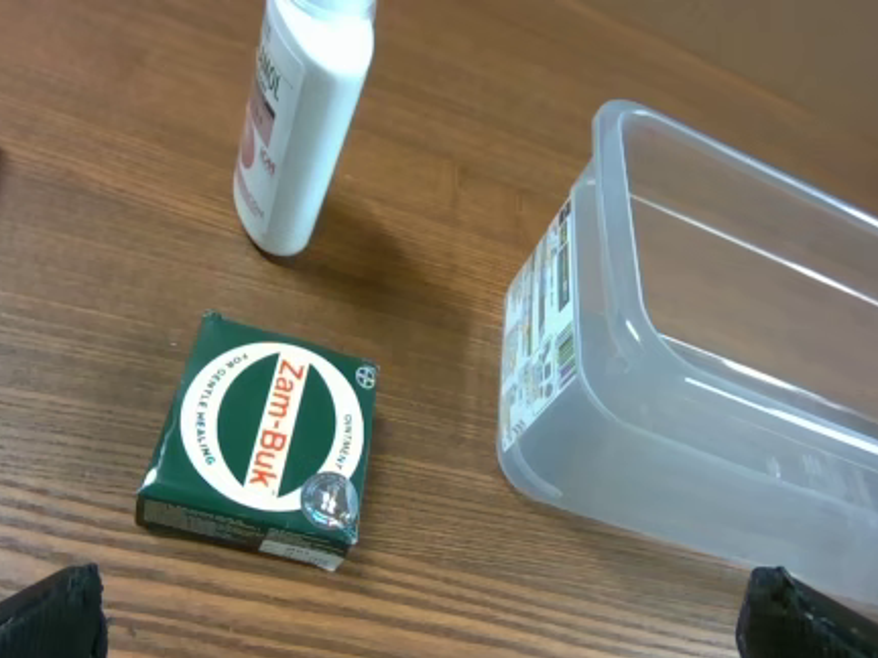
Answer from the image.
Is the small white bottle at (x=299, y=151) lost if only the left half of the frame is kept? no
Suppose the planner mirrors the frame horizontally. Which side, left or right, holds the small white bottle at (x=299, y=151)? right
